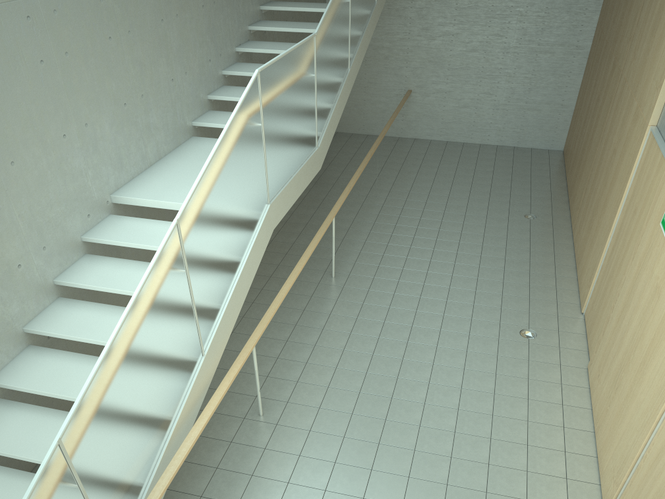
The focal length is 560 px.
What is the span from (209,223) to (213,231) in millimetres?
84

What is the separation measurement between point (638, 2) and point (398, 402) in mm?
5640

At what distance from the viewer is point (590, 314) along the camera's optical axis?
20.8 feet

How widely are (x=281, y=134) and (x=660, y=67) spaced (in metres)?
3.55

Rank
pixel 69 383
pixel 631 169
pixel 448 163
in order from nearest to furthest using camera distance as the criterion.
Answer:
pixel 69 383
pixel 631 169
pixel 448 163

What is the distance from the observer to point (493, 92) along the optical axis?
11.7 metres

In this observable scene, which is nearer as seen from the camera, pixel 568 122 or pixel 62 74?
pixel 62 74

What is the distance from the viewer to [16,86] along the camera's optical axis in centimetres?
446

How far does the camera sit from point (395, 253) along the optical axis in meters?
8.01

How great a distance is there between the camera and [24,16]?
456 cm

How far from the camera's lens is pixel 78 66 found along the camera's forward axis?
5124 mm

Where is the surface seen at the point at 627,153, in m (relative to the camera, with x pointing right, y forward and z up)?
(3.04, 6.33, 0.93)

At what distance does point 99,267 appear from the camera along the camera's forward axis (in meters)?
4.97

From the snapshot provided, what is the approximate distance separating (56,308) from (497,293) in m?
4.94

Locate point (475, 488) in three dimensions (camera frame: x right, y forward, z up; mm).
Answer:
(1189, 4287, -1915)

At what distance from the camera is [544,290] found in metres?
7.13

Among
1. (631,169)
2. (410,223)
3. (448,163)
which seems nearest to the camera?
(631,169)

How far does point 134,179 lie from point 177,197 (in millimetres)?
674

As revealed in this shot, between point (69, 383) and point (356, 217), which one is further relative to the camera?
point (356, 217)

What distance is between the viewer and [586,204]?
313 inches

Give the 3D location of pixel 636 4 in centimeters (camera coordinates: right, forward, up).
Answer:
(360, 776, 276)

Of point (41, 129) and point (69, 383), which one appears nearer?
point (69, 383)

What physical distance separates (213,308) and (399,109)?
7.51 meters
